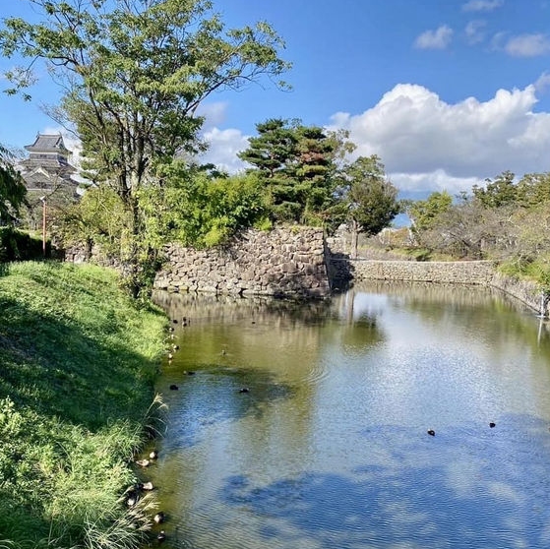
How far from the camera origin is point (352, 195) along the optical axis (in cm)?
4368

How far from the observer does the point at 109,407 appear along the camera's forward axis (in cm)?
810

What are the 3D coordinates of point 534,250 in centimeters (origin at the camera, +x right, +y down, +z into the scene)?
(1213, -112, 2629)

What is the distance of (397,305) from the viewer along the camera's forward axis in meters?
25.7

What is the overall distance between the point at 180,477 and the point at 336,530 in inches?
83.2

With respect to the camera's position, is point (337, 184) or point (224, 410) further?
point (337, 184)

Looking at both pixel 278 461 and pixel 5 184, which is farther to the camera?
pixel 278 461

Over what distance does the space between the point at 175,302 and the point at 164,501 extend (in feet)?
55.6

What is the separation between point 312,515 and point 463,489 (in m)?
2.17

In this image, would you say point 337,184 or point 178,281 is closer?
point 178,281

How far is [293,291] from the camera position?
2653 cm

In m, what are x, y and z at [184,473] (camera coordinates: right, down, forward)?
(-1.15, 2.54, 7.04)

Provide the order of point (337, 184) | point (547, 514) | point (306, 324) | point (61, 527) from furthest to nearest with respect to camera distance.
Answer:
point (337, 184) > point (306, 324) > point (547, 514) > point (61, 527)

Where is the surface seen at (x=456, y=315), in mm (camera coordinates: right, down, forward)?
(7427, 1680, 22989)

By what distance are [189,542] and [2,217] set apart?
371 cm

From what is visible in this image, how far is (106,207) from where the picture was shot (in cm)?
1624

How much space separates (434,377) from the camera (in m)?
12.6

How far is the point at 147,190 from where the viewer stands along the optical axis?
47.8 ft

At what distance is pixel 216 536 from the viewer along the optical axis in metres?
5.66

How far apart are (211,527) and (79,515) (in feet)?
4.57

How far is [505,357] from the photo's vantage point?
14971 millimetres

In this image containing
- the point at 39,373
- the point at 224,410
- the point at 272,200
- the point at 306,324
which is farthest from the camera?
the point at 272,200

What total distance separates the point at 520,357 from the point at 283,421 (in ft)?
28.8
